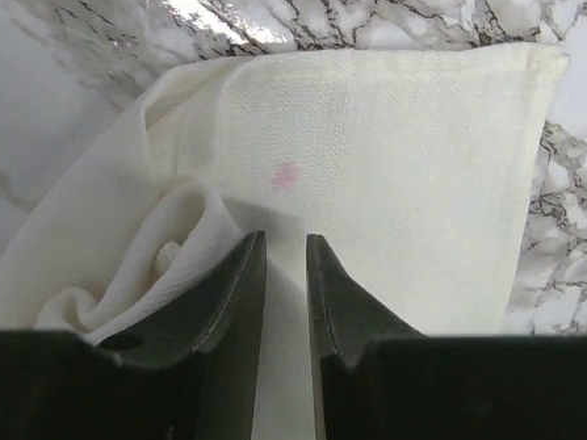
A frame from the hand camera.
tool tip to the rolled-up cream cloth napkin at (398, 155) along axis: 3.7 centimetres
lateral gap from the fingertips to the rolled-up cream cloth napkin: Right: 3.7 centimetres
